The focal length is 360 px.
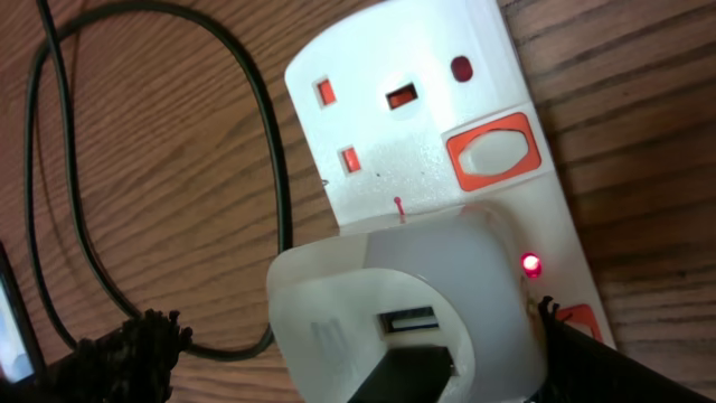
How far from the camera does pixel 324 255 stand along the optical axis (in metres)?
0.089

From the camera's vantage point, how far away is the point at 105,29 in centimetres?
19.0

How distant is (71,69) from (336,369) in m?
0.235

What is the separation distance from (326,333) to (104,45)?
7.94 inches

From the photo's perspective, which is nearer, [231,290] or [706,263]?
[706,263]

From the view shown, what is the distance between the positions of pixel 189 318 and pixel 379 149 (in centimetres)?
16.8

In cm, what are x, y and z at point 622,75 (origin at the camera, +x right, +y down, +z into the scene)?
(7.3, -3.4, 9.8)

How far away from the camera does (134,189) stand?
0.682 ft

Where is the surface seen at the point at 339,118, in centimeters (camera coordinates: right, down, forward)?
(-0.5, -2.5, 11.1)

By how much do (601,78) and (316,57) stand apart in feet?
0.269

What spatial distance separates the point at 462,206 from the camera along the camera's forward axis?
0.094 meters

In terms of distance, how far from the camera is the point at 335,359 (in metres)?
0.088

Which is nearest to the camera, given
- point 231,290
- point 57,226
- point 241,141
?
point 241,141

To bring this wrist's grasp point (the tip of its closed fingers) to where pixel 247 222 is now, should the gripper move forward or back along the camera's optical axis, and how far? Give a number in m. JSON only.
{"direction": "forward", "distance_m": 0.078}

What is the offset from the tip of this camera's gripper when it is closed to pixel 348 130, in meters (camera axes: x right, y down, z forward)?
(-0.002, -0.056, 0.016)

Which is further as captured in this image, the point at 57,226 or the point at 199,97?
the point at 57,226

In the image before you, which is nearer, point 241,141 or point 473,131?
point 473,131

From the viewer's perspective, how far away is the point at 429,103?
9.8 centimetres

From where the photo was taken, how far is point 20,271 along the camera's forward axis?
0.988 feet

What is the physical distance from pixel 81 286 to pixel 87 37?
0.172 metres

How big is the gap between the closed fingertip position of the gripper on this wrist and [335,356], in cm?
0.9

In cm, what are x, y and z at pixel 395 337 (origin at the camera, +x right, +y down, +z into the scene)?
(0.9, 3.0, 7.9)

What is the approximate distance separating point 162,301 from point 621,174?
23.5 cm

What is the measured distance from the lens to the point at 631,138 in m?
0.100

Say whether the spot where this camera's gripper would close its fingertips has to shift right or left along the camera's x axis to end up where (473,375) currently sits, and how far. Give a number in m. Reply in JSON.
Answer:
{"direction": "right", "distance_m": 0.024}

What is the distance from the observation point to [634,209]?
10.3cm

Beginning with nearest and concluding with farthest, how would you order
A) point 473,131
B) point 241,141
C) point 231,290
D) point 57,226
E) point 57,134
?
1. point 473,131
2. point 241,141
3. point 231,290
4. point 57,134
5. point 57,226
